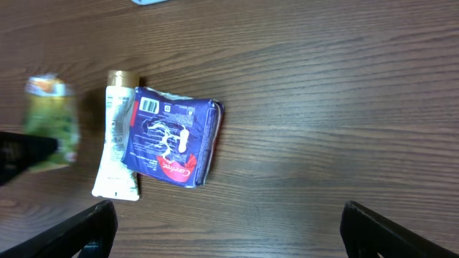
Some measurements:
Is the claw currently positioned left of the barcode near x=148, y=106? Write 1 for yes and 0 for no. 0
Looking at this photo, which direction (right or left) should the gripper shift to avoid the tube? right
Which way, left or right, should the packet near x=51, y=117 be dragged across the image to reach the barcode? right
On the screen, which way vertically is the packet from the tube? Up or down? up
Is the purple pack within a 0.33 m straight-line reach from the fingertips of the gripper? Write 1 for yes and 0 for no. 1
